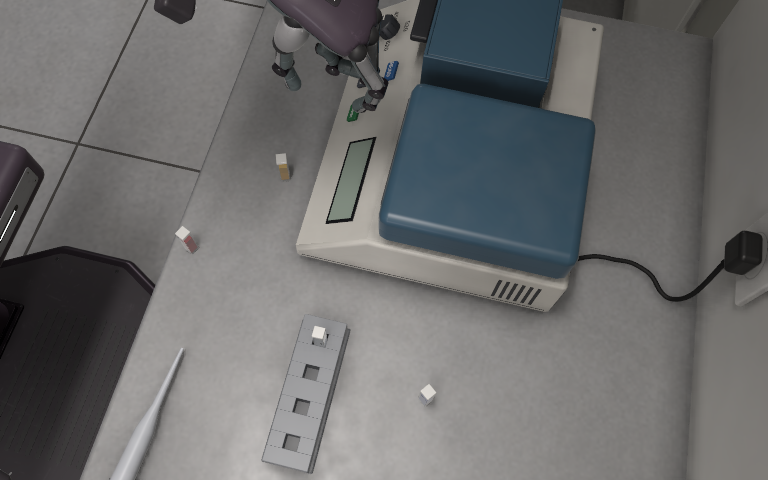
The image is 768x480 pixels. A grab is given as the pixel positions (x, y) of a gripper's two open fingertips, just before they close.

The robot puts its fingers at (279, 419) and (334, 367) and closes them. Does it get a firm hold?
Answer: No

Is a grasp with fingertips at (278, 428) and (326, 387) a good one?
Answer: No

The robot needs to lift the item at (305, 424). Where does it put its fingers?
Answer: [[276, 385], [338, 400]]

